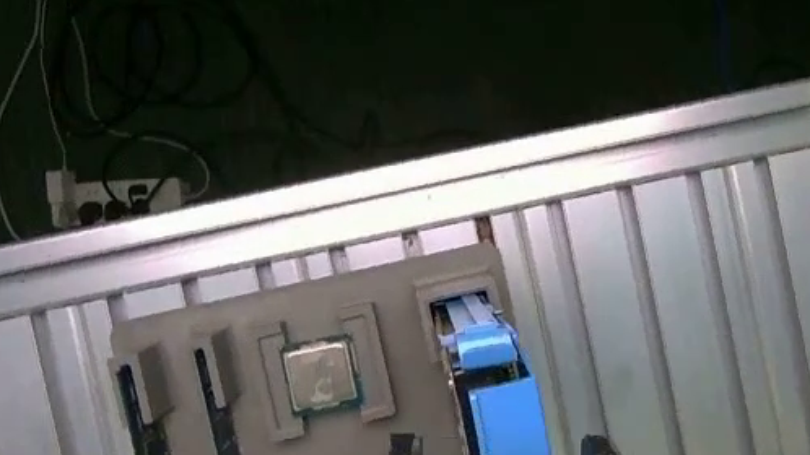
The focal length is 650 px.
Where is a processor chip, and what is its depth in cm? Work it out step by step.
Position in the image: (321, 366)
Edges: (315, 342), (328, 409)
Apparent size = sqrt((328 - 315)^2 + (409 - 342)^2) = 68 px
Actual size ≈ 3.5 cm
Depth = focal length * actual size / apparent size = 650 * 3.5 / 68 = 33.5 cm
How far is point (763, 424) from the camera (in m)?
0.360
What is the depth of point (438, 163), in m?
0.347
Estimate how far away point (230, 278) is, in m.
0.340
